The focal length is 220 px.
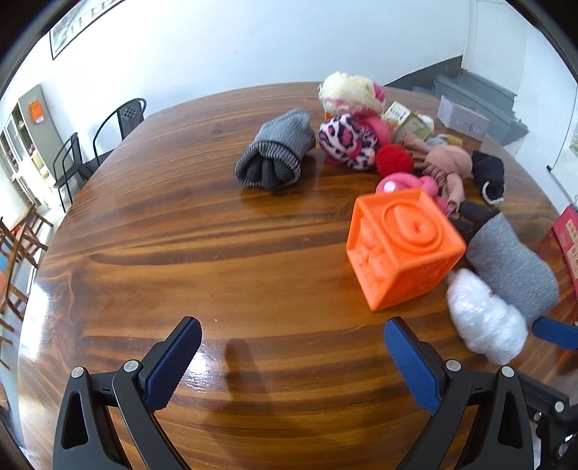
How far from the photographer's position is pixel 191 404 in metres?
0.11

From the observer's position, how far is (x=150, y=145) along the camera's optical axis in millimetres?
341

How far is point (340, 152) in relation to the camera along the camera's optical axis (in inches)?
8.31

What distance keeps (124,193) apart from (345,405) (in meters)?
0.36

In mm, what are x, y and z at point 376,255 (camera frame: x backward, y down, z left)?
(-123, 1, -49)

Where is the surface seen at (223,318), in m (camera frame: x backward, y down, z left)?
(-0.144, 0.044, 0.048)

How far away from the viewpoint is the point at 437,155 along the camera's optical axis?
0.576ft

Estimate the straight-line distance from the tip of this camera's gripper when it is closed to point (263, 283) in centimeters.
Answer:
3.7

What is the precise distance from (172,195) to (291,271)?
6.91 inches

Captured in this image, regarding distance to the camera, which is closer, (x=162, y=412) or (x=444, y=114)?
(x=162, y=412)

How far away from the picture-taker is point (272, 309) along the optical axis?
0.480 feet

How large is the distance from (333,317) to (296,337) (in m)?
0.03

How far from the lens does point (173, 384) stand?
7.2 centimetres

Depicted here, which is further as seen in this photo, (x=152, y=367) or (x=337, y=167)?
(x=337, y=167)

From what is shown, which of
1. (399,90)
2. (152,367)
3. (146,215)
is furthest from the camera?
(399,90)

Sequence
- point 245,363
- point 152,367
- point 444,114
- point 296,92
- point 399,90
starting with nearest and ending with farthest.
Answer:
point 152,367 → point 245,363 → point 444,114 → point 296,92 → point 399,90

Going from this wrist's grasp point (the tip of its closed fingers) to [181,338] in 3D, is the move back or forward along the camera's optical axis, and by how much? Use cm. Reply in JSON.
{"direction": "back", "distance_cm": 4.3}

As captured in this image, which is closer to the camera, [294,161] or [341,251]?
[341,251]

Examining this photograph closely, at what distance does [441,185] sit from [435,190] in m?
0.03

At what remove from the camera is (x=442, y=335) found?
4.86 inches

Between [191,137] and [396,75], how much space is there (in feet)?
6.12

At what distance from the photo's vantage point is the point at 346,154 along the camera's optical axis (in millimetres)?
213

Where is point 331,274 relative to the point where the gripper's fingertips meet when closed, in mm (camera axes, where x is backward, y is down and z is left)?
(-28, -20, -28)

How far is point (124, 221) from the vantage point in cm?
21.3

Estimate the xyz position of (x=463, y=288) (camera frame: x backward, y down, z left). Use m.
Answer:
(-0.110, 0.022, -0.109)

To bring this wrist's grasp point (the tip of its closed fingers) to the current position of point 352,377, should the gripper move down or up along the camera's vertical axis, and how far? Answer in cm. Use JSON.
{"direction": "down", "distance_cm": 4.0}

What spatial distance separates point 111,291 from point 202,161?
7.87 inches
